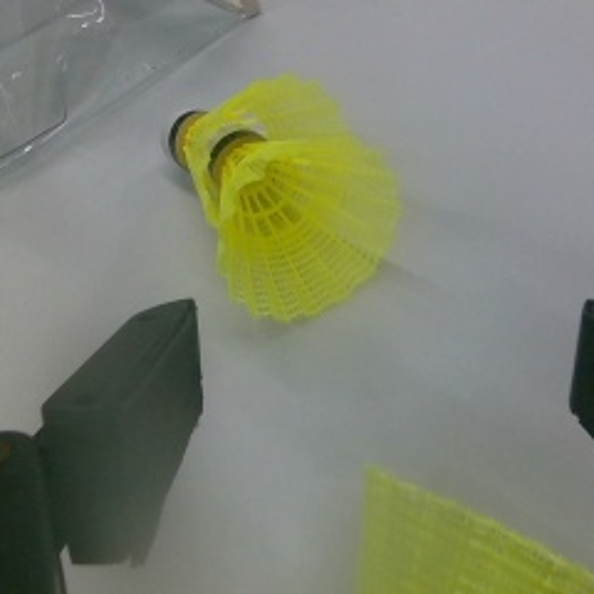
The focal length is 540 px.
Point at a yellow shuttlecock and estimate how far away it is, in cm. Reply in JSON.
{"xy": [298, 186], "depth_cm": 20.6}
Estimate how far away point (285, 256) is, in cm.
20.0
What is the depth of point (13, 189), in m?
0.243
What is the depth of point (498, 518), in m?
0.147
